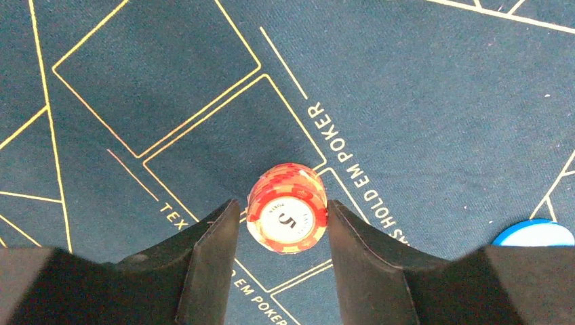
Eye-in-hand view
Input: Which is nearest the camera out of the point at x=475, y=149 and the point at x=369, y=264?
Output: the point at x=369, y=264
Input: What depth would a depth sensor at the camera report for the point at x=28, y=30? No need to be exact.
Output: 138 mm
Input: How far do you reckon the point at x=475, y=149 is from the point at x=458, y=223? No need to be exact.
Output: 50 mm
